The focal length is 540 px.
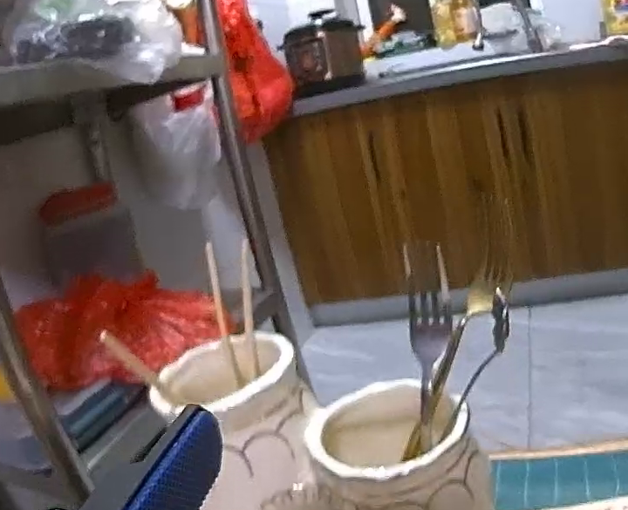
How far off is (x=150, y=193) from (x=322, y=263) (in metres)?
0.792

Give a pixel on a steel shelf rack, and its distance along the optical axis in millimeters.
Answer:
(80,91), 591 millimeters

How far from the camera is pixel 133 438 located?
0.613 m

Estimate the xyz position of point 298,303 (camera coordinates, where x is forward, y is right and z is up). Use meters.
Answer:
(1.899, -0.056, -0.171)

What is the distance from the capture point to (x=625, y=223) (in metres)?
1.421

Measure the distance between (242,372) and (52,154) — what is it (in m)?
0.854

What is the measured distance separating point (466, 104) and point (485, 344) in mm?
716

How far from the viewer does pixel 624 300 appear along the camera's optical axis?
146.4cm

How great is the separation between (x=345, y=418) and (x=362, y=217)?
1480mm

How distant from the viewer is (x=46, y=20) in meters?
0.558

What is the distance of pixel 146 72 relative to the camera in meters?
0.679

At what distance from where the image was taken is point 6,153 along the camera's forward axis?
0.858 meters

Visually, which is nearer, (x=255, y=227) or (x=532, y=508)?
(x=532, y=508)

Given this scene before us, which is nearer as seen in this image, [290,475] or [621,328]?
[290,475]

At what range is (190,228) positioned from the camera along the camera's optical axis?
1.358 meters

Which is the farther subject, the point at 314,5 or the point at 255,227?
the point at 314,5

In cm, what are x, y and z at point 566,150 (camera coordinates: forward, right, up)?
(142.4, 72.7, 31.3)

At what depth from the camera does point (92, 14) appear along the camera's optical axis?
57.9cm
